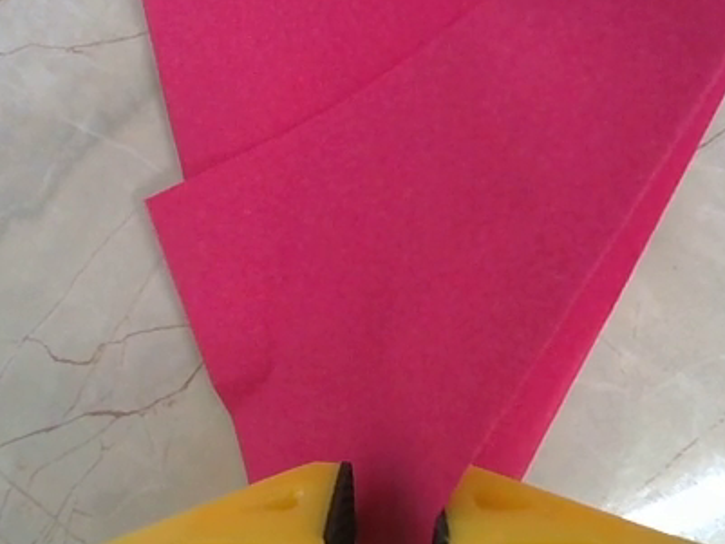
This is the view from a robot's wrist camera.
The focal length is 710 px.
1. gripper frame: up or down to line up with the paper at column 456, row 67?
Move up.
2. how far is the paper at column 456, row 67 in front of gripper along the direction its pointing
I'd say 4.1 cm.
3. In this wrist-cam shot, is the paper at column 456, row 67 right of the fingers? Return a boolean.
True
